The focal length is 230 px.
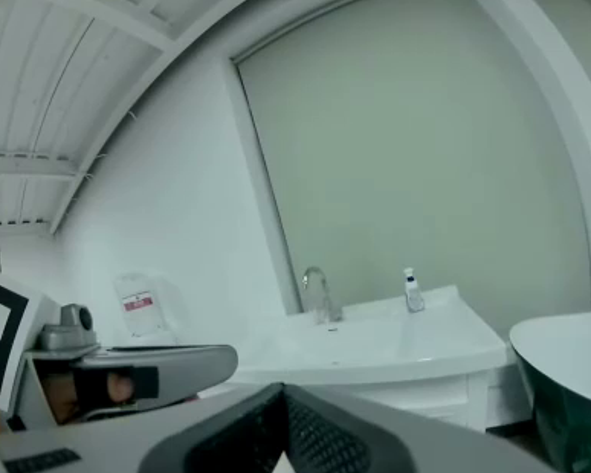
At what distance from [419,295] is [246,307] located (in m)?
0.840

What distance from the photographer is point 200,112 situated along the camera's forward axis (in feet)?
4.212

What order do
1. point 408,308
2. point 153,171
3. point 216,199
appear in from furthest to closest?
point 153,171, point 216,199, point 408,308

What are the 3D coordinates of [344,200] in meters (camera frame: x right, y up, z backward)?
(0.235, 0.177, -1.110)

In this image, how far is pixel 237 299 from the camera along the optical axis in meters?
1.190

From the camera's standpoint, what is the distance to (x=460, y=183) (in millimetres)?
892

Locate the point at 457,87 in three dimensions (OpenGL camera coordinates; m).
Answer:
(0.743, 0.724, -0.881)

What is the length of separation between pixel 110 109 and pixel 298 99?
1.590 meters

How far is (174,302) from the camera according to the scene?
1.420 metres

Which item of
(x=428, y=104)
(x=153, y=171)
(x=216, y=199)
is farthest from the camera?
(x=153, y=171)

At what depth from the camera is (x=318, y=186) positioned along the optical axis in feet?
3.820

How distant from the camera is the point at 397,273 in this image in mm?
1002

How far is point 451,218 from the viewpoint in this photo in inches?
35.76

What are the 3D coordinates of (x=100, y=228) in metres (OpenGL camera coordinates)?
(-1.934, 0.149, -1.904)

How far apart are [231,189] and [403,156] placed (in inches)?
33.78

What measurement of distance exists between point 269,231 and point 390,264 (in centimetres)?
60.6

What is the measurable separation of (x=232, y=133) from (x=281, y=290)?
862mm

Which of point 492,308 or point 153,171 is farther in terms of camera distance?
point 153,171

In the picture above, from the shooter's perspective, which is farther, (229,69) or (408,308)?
(229,69)

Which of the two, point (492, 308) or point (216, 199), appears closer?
point (492, 308)

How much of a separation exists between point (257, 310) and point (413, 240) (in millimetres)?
836

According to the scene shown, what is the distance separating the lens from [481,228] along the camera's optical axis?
85.1 cm

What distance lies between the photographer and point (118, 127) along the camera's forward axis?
1.743 m
